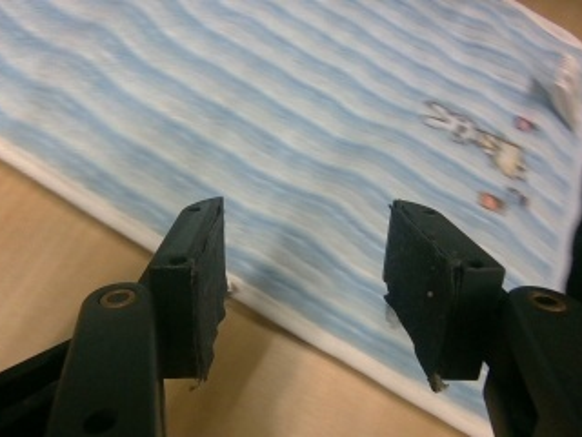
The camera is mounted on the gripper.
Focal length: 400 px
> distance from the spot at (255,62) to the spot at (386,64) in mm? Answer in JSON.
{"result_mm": 74}
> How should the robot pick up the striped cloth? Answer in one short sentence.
Pinch it gently by an edge or corner and lift slowly so it doesn't snag or bunch up.
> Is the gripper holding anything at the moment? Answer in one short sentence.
No, its jaws are open with nothing gripped between them.
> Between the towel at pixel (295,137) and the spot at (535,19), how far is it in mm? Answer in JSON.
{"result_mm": 209}
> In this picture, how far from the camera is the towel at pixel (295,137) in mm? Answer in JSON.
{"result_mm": 185}
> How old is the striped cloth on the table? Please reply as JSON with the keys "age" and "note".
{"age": null, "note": "The cloth's age can't be told from a photo."}
